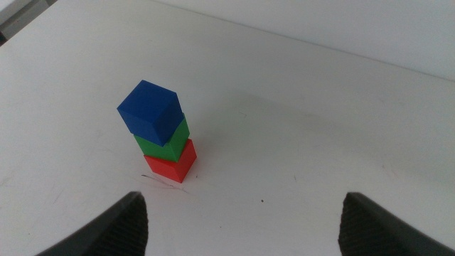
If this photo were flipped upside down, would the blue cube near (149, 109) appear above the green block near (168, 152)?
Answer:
No.
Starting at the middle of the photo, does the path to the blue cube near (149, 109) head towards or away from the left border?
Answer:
Towards.
